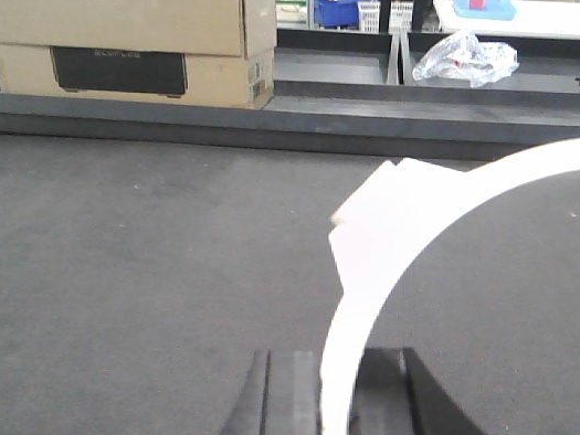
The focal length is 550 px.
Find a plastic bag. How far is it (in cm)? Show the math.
Pixel: (459, 57)
Edges: (426, 53), (518, 64)
Apparent size = sqrt((518 - 426)**2 + (64 - 53)**2) = 93 px
Physical size ~ 28.3 cm
Depth = focal length * physical size / apparent size = 550 * 28.3 / 93 = 167.4 cm
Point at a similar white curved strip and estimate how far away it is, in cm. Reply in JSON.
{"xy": [431, 201], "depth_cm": 12.3}
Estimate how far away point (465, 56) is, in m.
1.671
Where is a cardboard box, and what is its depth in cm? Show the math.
Pixel: (37, 71)
Edges: (131, 101), (133, 51)
Apparent size = sqrt((133 - 131)**2 + (101 - 51)**2) = 50 px
Physical size ~ 8.7 cm
Depth = focal length * physical size / apparent size = 550 * 8.7 / 50 = 95.7 cm
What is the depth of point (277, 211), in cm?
84.5
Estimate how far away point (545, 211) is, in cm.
85.6
